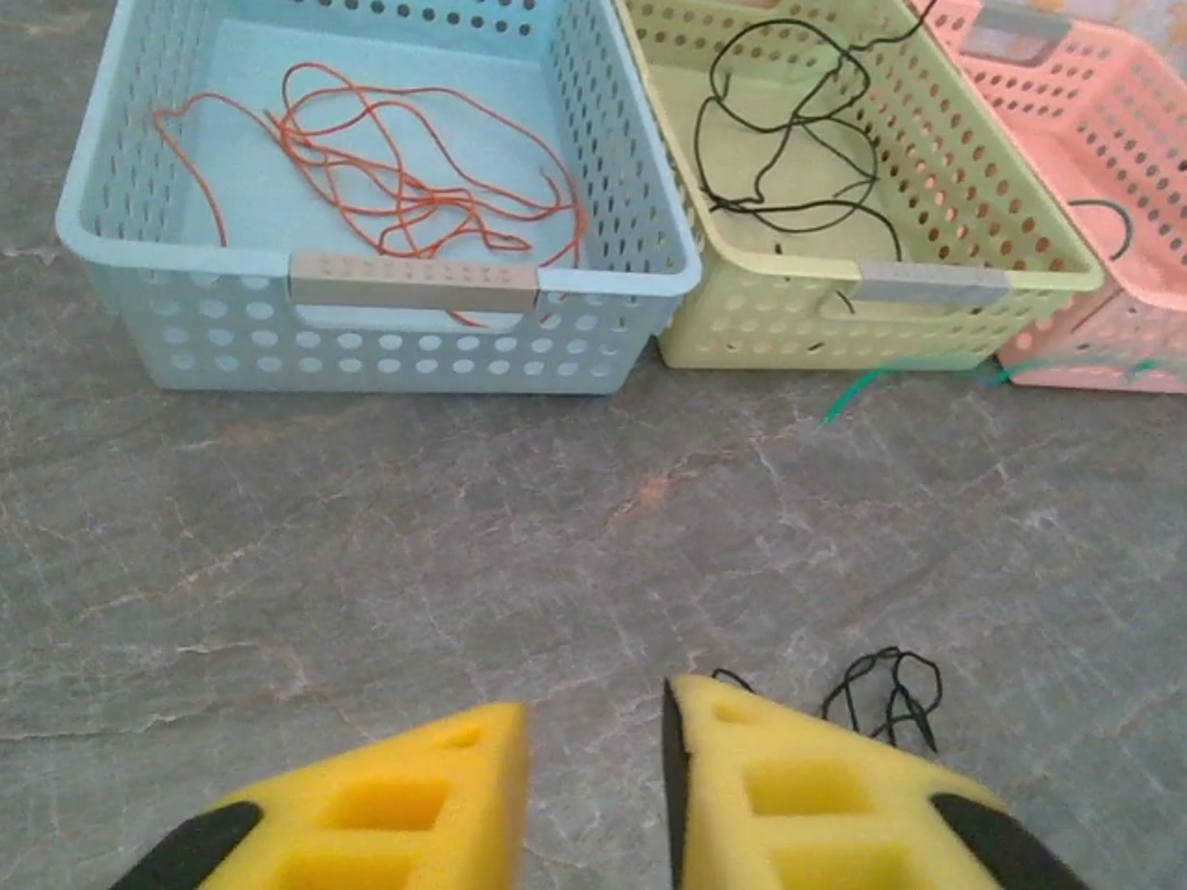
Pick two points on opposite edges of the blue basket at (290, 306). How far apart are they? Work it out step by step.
Real size ≈ 21.0 cm
Opposite edges: (62, 196), (677, 196)
Apparent size = 677 - 62 = 615 px
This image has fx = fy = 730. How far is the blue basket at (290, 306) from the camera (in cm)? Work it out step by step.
Distance from the camera = focal length × real size / apparent size = 730 × 21.0 / 615 = 24.9 cm
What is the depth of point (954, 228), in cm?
42.4
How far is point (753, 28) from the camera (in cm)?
48.8
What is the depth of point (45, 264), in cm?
30.2
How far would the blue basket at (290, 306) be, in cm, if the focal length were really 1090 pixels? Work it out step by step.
Distance from the camera = focal length × real size / apparent size = 1090 × 21.0 / 615 = 37.2 cm
